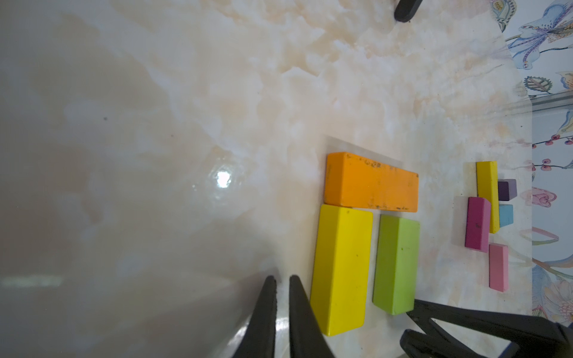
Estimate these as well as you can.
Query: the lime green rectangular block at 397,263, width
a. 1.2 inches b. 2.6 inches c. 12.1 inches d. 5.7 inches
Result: a
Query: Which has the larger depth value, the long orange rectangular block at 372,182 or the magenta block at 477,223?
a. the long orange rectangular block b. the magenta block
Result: b
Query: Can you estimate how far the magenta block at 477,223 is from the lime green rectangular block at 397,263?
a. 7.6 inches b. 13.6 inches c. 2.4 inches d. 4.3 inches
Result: a
